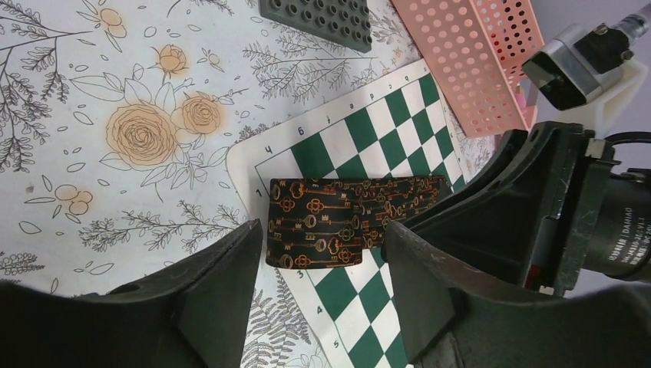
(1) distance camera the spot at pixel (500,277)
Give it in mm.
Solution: I'd estimate 179 millimeters.
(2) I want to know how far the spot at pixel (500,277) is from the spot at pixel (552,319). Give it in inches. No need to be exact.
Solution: About 6 inches, straight-line.
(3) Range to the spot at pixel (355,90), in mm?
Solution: Roughly 335 millimeters from the viewpoint.
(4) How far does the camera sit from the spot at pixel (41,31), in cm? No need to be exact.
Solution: Its depth is about 17 centimeters.
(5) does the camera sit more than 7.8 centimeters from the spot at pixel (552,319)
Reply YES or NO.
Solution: NO
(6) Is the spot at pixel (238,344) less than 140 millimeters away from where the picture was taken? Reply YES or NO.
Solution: YES
